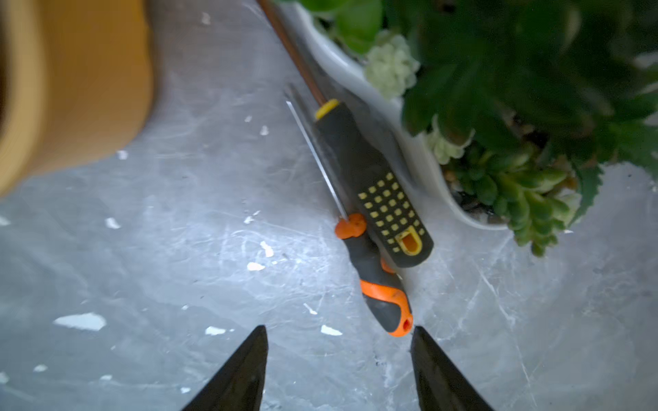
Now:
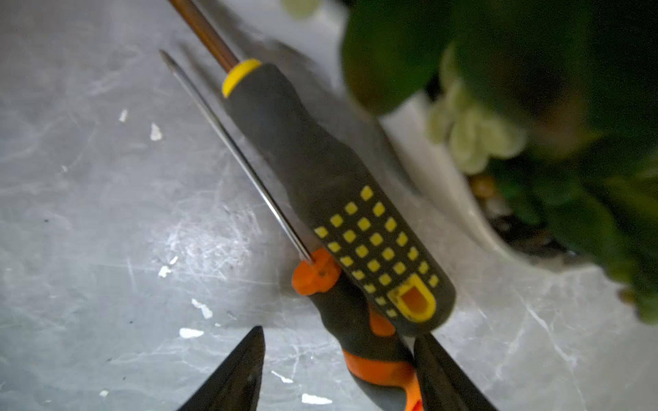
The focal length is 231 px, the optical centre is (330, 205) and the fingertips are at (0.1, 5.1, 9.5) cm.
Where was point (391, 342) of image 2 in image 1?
[393, 276]
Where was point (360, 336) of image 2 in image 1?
[375, 268]
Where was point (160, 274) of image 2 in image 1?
[245, 221]
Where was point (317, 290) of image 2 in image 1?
[352, 235]
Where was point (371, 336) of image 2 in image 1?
[381, 270]
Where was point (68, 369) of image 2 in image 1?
[166, 284]
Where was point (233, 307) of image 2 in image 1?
[288, 251]
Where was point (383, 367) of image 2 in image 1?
[387, 290]
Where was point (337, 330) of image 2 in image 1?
[361, 260]
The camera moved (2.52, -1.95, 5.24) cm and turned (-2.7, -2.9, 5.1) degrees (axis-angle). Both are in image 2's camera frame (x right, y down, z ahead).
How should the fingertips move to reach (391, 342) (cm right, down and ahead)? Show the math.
Match in image 1: (393, 276)
Lens distortion: small
Without the rotation = (393, 276) rotated by (2.7, 2.9, -5.1) degrees = (410, 259)
Disparity in y = 259 - 342 = -83 px
Pixels from centre = 259 - 205 = 54 px
Depth = (focal length × move down - pixels from centre × move ahead) / disparity = (231 × (-1.95) - 54 × 5.24) / (-83) = (-450.45 - 282.96) / (-83) = -733.41 / (-83) = 8.8 cm
Right of the camera ≈ 2.3 cm
Down from the camera ≈ 4.9 cm
From the fingertips = (right, down, depth) - fingertips = (2.3, 4.9, 8.8) - (0.1, 5.1, 9.5) = (2.2, -0.2, -0.7) cm
Is that point where the fingertips would close? maybe
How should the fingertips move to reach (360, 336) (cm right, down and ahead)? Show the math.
Match in image 1: (375, 268)
Lens distortion: small
Without the rotation = (375, 268) rotated by (2.7, 2.9, -5.1) degrees = (392, 252)
Disparity in y = 252 - 336 = -84 px
Pixels from centre = 252 - 205 = 47 px
Depth = (focal length × move down - pixels from centre × move ahead) / disparity = (231 × (-1.95) - 47 × 5.24) / (-84) = (-450.45 - 246.28) / (-84) = -696.73 / (-84) = 8.3 cm
Right of the camera ≈ 1.1 cm
Down from the camera ≈ 4.4 cm
From the fingertips = (right, down, depth) - fingertips = (1.1, 4.4, 8.3) - (0.1, 5.1, 9.5) = (1.0, -0.7, -1.2) cm
Is that point where the fingertips would close? maybe
